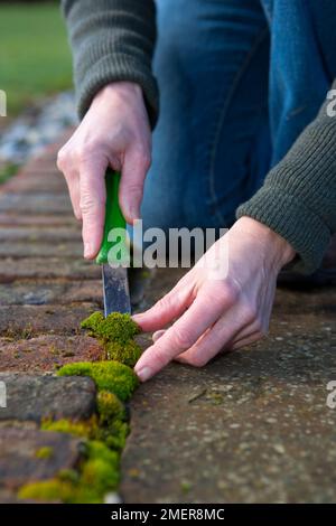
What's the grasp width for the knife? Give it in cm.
2.8
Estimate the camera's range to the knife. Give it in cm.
105.7
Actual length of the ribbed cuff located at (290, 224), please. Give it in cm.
8.2
